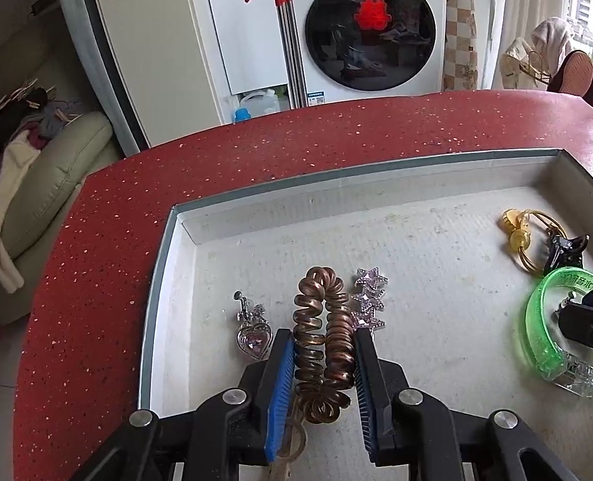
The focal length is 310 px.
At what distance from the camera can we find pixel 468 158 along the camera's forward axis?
0.177 meters

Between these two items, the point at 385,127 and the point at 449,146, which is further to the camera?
the point at 385,127

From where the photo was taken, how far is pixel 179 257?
0.176 metres

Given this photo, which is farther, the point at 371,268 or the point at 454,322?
the point at 371,268

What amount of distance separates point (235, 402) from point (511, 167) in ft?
0.733

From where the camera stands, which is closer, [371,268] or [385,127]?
[371,268]

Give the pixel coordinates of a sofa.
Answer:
(34,196)

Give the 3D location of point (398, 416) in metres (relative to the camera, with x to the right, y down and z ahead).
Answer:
(0.025, 0.044, 0.067)

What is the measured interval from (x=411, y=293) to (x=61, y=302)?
10.21 inches

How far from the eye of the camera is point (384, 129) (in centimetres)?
27.4

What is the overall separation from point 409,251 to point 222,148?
21.1 centimetres

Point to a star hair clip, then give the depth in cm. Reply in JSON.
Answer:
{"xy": [369, 299], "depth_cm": 14.8}

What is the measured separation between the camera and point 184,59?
717mm

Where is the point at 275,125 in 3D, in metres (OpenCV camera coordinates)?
(-0.024, -0.120, 0.309)

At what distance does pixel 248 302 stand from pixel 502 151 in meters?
0.191

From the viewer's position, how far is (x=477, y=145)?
240 millimetres

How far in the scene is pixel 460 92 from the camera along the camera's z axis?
12.86 inches

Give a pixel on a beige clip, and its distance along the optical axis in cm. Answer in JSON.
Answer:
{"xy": [283, 461], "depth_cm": 10.6}

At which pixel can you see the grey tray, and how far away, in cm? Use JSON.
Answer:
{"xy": [373, 171], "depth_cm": 18.0}

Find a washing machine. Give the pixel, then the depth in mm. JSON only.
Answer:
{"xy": [372, 14], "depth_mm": 874}

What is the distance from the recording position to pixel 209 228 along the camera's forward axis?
193mm

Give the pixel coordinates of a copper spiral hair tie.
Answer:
(324, 342)

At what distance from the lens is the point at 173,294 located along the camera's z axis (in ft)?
0.517
